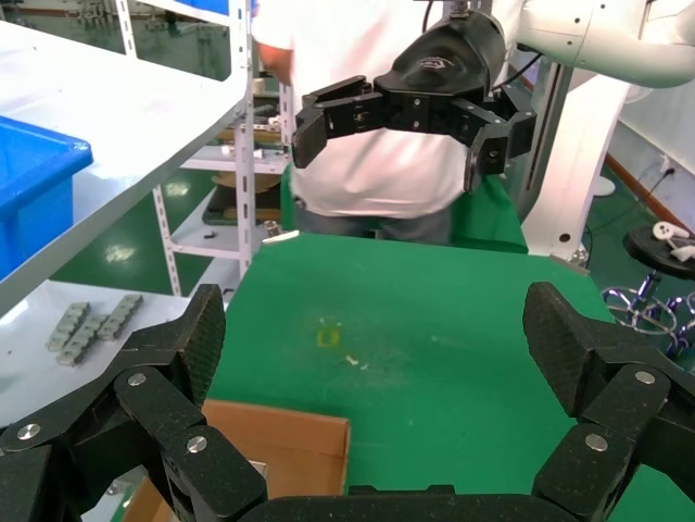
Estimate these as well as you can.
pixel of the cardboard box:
(313, 435)
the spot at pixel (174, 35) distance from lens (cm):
474.7
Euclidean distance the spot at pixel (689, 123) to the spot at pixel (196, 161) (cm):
279.7
